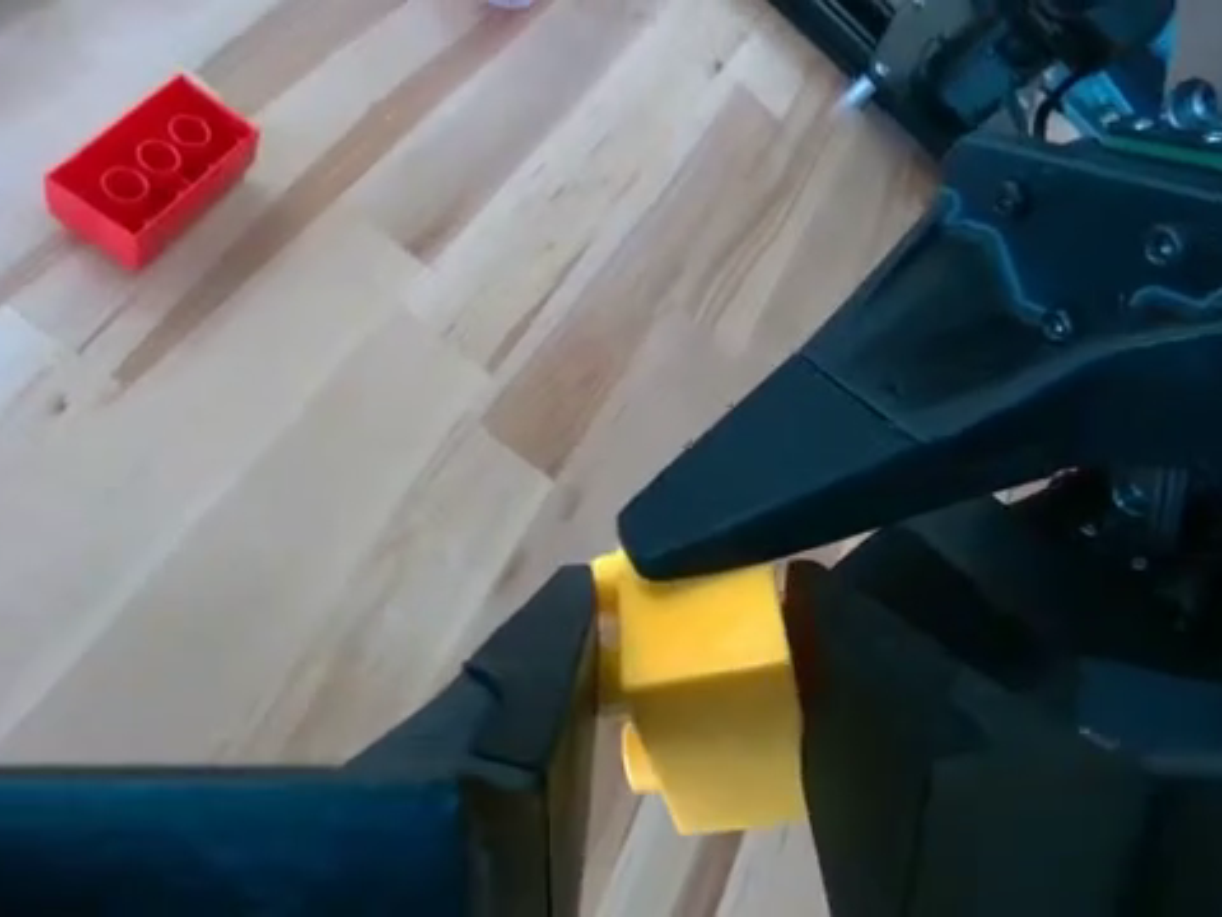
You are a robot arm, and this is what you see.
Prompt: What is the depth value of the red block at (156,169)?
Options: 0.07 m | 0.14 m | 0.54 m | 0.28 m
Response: 0.28 m

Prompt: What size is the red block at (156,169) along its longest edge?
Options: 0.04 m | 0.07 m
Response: 0.07 m

